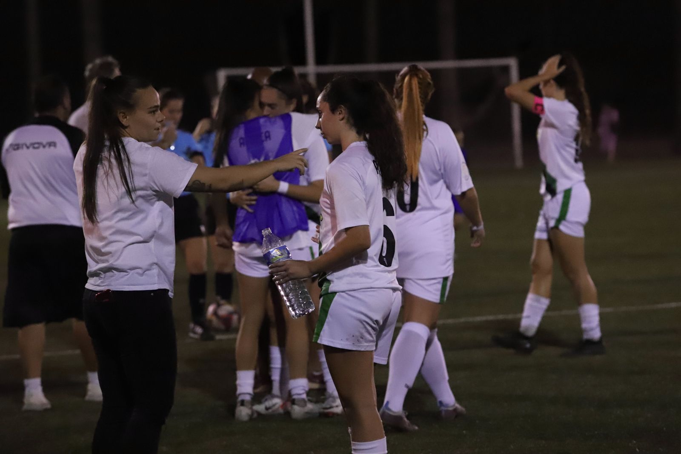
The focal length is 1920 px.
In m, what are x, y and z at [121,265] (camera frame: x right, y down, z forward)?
(-0.86, 0.15, 7.54)

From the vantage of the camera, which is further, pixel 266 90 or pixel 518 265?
pixel 518 265

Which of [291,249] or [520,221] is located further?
[520,221]

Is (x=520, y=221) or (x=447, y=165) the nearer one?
(x=447, y=165)

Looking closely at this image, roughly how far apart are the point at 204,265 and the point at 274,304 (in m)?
4.56

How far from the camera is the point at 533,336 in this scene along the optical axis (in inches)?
575

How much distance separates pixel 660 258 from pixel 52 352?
916 cm

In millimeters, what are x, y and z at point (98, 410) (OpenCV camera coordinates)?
(-1509, 1142, 11984)

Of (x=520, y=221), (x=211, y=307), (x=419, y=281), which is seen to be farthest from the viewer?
(x=520, y=221)

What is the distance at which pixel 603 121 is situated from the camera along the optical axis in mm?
65312

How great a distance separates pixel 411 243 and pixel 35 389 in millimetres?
2924

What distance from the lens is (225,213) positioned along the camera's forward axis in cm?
1149

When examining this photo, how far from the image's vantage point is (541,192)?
14672 millimetres

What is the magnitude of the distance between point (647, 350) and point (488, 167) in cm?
4466

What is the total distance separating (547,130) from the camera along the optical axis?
46.7 feet

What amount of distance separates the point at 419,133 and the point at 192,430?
2.19 m

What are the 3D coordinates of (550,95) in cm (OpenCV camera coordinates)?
(155, -97, 1416)

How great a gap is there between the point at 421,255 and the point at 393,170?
2.77 metres

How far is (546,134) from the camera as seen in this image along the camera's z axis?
14266mm

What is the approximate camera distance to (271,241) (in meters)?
8.53

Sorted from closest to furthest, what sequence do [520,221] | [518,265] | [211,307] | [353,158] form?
1. [353,158]
2. [211,307]
3. [518,265]
4. [520,221]

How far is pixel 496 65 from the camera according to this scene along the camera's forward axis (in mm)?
55406

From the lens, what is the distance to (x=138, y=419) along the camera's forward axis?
7.71 meters
